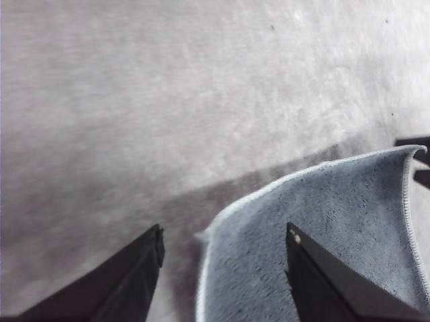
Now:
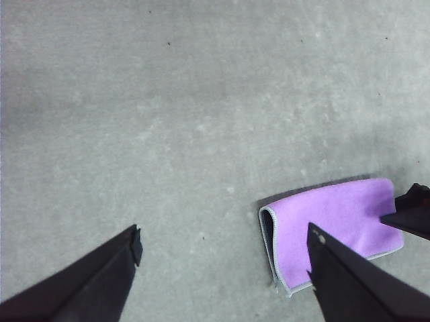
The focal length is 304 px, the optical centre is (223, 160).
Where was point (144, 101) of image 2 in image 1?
out of view
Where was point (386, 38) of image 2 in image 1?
[386, 21]
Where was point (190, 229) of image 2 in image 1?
out of view
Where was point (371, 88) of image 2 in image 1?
[382, 106]
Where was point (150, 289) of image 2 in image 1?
out of view
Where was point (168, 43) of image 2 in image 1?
out of view
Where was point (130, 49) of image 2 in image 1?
out of view
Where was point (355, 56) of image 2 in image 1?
[355, 52]
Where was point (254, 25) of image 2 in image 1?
out of view
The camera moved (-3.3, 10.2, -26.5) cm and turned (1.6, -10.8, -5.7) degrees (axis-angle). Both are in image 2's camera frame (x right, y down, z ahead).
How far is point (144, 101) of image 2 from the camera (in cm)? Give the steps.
In image 1: out of view, so can't triangulate
Depth ≈ 36.2 cm
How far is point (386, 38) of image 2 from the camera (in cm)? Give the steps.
In image 1: (386, 21)
Lens distortion: small
Without the rotation = (386, 21) rotated by (-1.6, 10.8, 5.7) degrees = (481, 35)
Parallax in x = 481 - 386 = 95 px
Pixels from centre = 481 - 223 = 258 px
Depth = (focal length · move right - pixels from centre · move ahead) / parallax = (304 · (-3.3) - 258 · (-26.5)) / 95 = (-1003.2 - (-6837)) / 95 = 5833.8 / 95 = 61.4 cm
